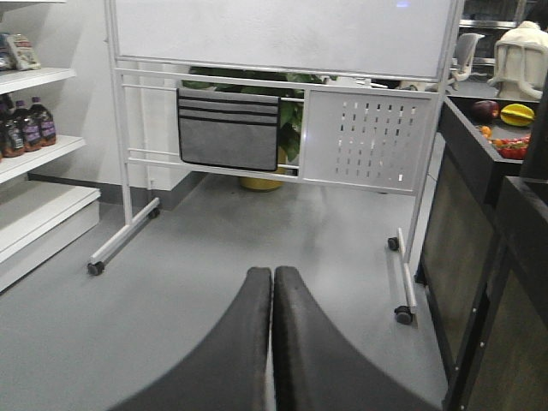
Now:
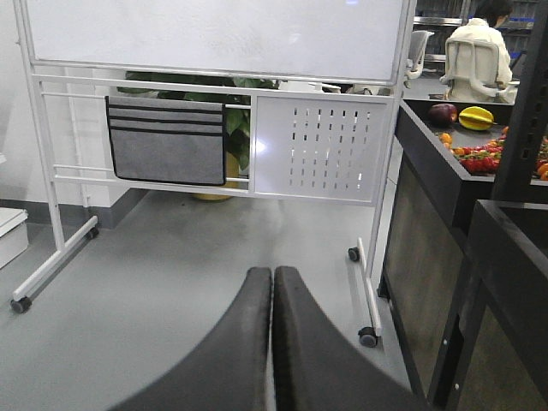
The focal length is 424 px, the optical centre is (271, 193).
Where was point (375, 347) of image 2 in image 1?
[409, 323]
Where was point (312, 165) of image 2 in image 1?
[358, 155]
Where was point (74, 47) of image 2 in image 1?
[153, 45]
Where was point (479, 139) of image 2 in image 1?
[519, 133]
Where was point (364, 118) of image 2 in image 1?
[409, 112]
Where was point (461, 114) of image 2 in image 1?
[503, 110]
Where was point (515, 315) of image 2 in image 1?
[530, 265]
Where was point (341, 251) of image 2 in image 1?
[380, 240]
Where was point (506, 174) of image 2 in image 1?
[532, 154]
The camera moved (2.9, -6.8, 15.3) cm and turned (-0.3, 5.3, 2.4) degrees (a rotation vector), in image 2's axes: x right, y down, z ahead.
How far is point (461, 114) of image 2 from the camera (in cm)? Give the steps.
Match in image 1: (503, 110)
Lens distortion: small
Without the rotation = (503, 110) rotated by (0.3, -5.3, -2.4) degrees = (451, 103)
Shift in y = 103 − 114 = -11 px
Pixels from centre = 103 − 193 = -90 px
Depth = (focal length × move down − pixels from centre × move ahead) ÷ shift = (424 × (-6.8) − (-90) × 15.3) ÷ (-11) = (-2883.2 − (-1377)) ÷ (-11) = -1506.2 ÷ (-11) = 136.9 cm
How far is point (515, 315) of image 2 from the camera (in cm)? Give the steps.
Match in image 1: (530, 265)
Lens distortion: small
Without the rotation = (530, 265) rotated by (0.3, -5.3, -2.4) degrees = (481, 250)
Shift in y = 250 − 315 = -65 px
Pixels from centre = 250 − 193 = 57 px
Depth = (focal length × move down − pixels from centre × move ahead) ÷ shift = (424 × (-6.8) − 57 × 15.3) ÷ (-65) = (-2883.2 − 872.1) ÷ (-65) = -3755.3 ÷ (-65) = 57.8 cm
